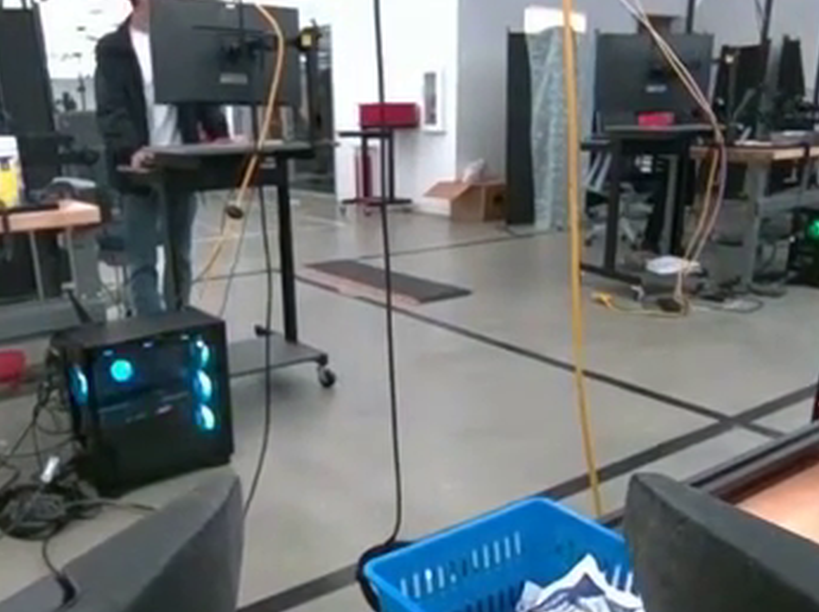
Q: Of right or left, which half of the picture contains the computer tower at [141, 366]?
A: Left.
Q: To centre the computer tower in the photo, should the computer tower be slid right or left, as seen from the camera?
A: Right.
